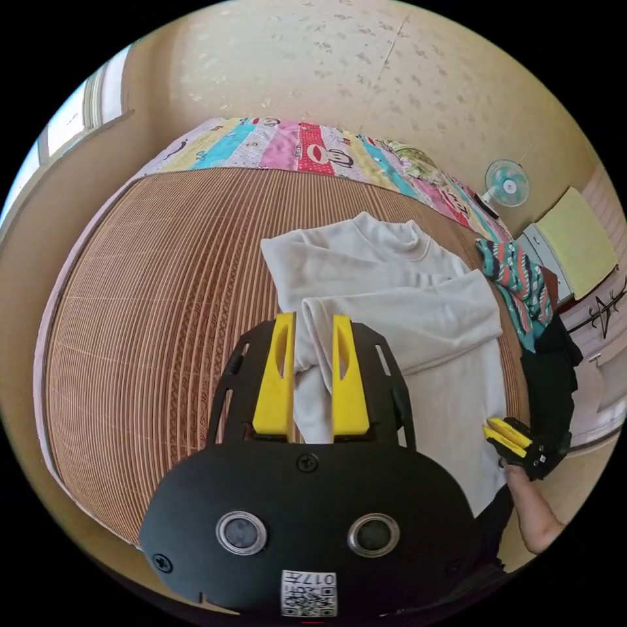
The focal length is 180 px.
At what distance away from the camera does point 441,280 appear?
36.5cm

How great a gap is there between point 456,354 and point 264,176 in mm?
706

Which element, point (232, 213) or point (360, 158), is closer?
point (232, 213)

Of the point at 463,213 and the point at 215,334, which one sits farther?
the point at 463,213

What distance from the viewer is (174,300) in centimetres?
26.7

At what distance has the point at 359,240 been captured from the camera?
0.361m

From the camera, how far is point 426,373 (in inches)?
11.55

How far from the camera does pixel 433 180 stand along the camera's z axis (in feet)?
2.528

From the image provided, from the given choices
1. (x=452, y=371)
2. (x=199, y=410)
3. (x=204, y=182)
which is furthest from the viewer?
(x=204, y=182)

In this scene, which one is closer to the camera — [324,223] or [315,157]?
[324,223]

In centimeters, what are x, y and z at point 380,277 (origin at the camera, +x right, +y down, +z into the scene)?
(11.9, -7.9, 32.2)

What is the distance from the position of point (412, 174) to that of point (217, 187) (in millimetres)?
1004

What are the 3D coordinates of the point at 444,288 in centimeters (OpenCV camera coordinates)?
(28.7, -7.3, 34.9)

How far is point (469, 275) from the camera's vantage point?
14.74 inches

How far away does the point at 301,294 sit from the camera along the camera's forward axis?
0.906ft

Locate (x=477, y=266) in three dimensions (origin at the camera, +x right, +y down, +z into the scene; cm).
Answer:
(61.1, -20.5, 52.0)

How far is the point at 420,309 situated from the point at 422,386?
140mm

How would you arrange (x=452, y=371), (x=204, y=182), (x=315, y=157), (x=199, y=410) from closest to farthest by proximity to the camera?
(x=199, y=410) < (x=452, y=371) < (x=204, y=182) < (x=315, y=157)

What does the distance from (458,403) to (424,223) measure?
1.848 ft

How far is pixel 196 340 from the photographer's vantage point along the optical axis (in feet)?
0.834

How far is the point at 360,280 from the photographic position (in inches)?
12.26

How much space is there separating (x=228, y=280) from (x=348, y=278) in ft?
0.689

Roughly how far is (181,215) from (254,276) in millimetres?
284
